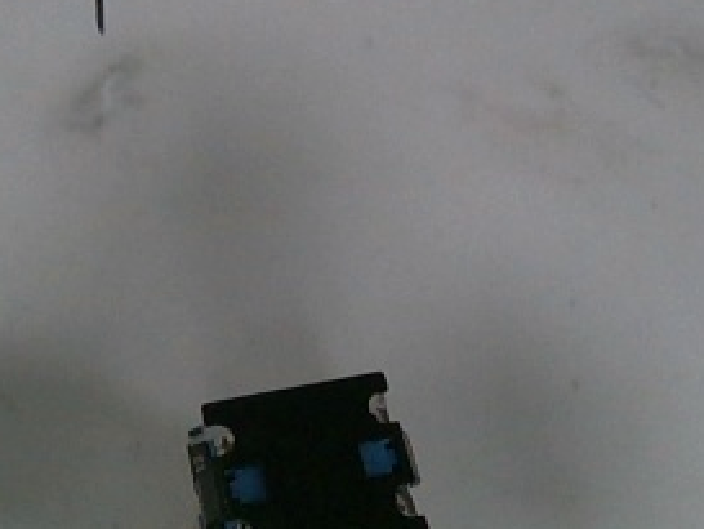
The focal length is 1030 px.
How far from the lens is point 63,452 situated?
0.239 m

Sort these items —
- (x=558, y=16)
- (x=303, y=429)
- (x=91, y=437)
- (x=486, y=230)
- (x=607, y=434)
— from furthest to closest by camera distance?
1. (x=558, y=16)
2. (x=486, y=230)
3. (x=607, y=434)
4. (x=91, y=437)
5. (x=303, y=429)

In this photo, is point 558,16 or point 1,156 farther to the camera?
point 558,16

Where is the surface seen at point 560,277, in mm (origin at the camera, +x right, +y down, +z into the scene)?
(56, 3, 283)

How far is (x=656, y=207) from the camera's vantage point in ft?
0.977

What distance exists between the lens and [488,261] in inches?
11.08

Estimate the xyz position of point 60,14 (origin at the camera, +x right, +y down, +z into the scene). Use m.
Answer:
(-0.087, -0.075, 0.299)

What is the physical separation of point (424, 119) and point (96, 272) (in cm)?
10.5

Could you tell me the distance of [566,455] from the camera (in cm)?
25.9

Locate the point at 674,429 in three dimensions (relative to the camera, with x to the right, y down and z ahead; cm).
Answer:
(8.0, 4.1, 26.7)

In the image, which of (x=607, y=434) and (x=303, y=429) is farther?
(x=607, y=434)

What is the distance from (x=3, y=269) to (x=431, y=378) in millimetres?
113

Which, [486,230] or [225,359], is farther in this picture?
[486,230]

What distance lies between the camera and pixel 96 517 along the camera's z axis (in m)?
0.234

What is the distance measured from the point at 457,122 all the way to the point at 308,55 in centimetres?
4.9

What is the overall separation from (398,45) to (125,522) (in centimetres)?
16.2

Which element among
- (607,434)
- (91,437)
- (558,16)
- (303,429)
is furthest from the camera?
(558,16)

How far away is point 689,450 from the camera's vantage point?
26.5 centimetres

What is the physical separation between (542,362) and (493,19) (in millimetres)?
115

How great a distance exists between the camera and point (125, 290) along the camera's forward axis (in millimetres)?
262

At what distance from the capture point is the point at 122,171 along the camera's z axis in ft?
0.910

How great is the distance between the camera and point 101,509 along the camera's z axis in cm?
23.5

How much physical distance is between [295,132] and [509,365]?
0.088 m
